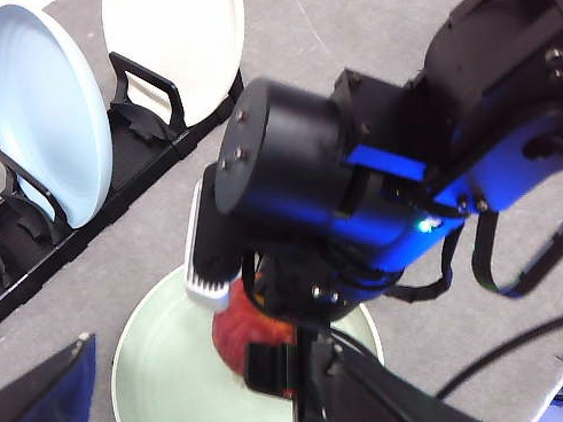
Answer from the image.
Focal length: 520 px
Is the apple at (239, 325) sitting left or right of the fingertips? Right
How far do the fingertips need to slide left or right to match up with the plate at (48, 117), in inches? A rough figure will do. 6 in left
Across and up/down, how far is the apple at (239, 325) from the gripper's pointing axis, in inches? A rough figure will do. 1 in right and 4 in down
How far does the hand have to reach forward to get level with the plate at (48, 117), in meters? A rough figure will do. 0.39 m
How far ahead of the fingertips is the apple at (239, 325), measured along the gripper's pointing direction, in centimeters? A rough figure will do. 19 cm
